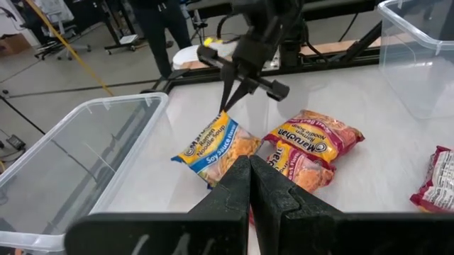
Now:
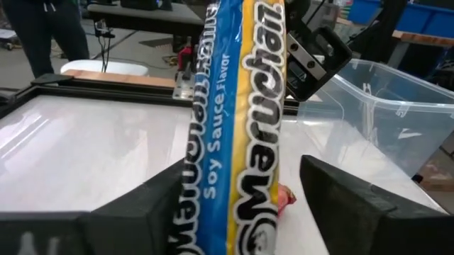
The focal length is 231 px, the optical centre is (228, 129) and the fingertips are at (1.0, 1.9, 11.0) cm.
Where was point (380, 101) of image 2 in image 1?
[444, 44]
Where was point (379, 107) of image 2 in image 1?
[446, 49]
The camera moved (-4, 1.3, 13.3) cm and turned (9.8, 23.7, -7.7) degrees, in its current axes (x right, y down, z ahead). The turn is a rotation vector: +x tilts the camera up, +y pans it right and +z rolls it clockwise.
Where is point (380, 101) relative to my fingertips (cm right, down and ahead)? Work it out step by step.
In image 1: (444, 44)
Lens distortion: small
Corrected for the turn = (444, 44) rotated by (-9.8, -23.7, 7.7) degrees = (310, 117)
Parallax in x = 310 - 380 = -70 px
Pixels from centre = 310 - 228 = 82 px
Depth = (focal length * move right - pixels from centre * move ahead) / parallax = (231 * (-4) - 82 * 13.3) / (-70) = (-924 - 1090.6) / (-70) = -2014.6 / (-70) = 28.8 cm
Right of the camera: about 19.2 cm
Down from the camera: about -3.6 cm
From the fingertips = (right, down, depth) - fingertips = (19.2, -3.6, 28.8) - (1.0, 1.9, 11.0) = (18.2, -5.5, 17.8) cm
Would closing now pinch that exact spot? no
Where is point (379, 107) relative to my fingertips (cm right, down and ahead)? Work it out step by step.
In image 1: (446, 49)
Lens distortion: small
Corrected for the turn = (446, 49) rotated by (-9.8, -23.7, 7.7) degrees = (311, 121)
Parallax in x = 311 - 379 = -68 px
Pixels from centre = 311 - 228 = 83 px
Depth = (focal length * move right - pixels from centre * move ahead) / parallax = (231 * (-4) - 83 * 13.3) / (-68) = (-924 - 1103.9) / (-68) = -2027.9 / (-68) = 29.8 cm
Right of the camera: about 19.8 cm
Down from the camera: about -3.0 cm
From the fingertips = (right, down, depth) - fingertips = (19.8, -3.0, 29.8) - (1.0, 1.9, 11.0) = (18.8, -4.9, 18.8) cm
Would closing now pinch that exact spot? no
